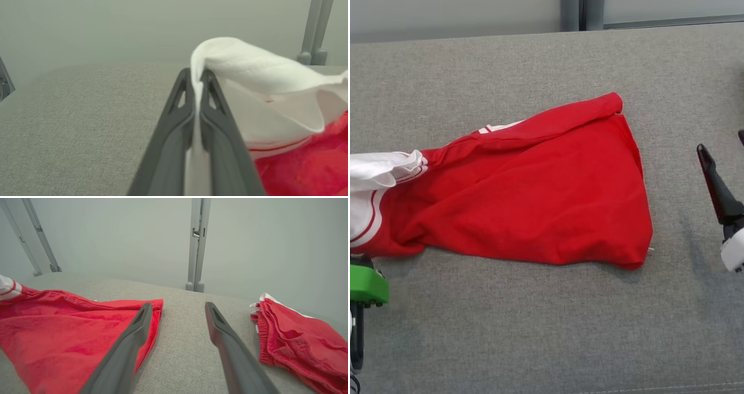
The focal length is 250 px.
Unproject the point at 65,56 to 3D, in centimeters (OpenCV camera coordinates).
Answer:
(-33.7, -12.9, 77.3)

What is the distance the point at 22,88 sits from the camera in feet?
1.381

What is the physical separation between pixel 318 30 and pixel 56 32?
2.465 feet

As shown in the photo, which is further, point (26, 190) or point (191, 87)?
point (26, 190)

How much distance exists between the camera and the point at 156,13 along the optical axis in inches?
25.79

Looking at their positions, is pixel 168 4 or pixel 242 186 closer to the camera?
pixel 242 186

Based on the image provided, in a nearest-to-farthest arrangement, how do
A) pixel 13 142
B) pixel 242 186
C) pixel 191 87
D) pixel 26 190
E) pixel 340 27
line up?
pixel 242 186, pixel 191 87, pixel 26 190, pixel 13 142, pixel 340 27

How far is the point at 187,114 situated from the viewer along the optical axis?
0.259ft

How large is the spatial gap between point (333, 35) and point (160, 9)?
0.490 metres

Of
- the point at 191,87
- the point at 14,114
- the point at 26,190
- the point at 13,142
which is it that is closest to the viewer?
the point at 191,87

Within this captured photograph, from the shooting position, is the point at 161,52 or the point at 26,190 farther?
the point at 161,52

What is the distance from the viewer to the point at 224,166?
0.218 feet

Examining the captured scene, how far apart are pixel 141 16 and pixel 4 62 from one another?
0.493 m

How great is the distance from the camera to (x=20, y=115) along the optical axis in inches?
13.37

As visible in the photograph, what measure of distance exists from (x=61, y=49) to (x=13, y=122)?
485mm

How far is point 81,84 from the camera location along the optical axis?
0.387 m

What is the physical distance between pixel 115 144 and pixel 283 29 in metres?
0.565

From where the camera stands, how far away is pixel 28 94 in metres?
0.385

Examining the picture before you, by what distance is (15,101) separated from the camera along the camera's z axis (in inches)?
14.76

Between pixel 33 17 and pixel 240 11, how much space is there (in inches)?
23.22

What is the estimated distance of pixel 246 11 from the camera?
619 millimetres

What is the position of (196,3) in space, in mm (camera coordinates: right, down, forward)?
(58, -251, 624)

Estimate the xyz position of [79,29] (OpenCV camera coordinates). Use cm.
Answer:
(-27.5, -20.0, 71.1)
